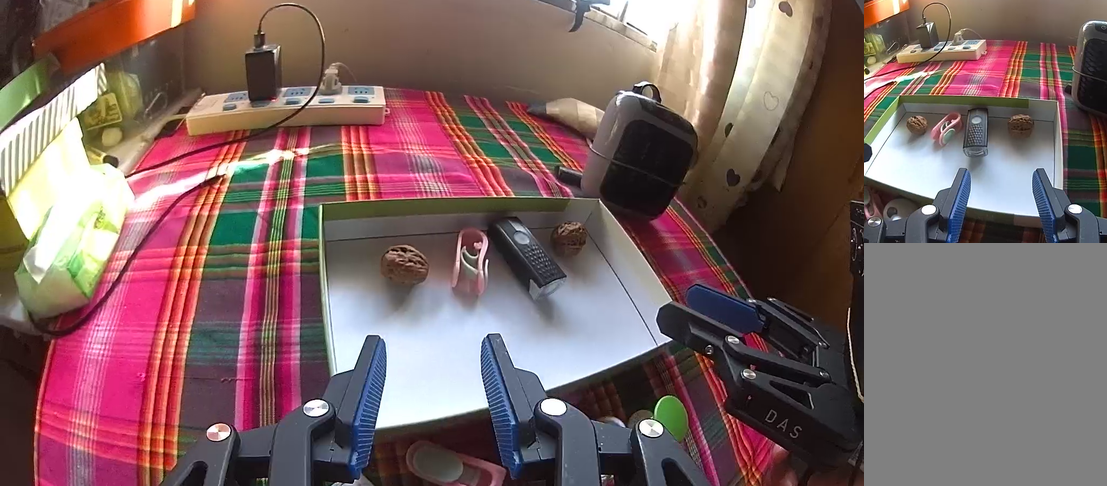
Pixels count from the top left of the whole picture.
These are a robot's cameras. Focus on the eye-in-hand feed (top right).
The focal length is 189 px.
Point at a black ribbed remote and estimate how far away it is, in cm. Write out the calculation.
Pixel: (975, 131)
Opposite edges: (965, 132), (987, 132)
Size in the image = 987 - 965 = 22 px
Actual size ≈ 2.6 cm
Depth = focal length * actual size / size in the image = 189 * 2.6 / 22 = 22.3 cm
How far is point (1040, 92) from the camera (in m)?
0.30
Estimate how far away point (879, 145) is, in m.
0.23
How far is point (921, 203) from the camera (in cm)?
16.1
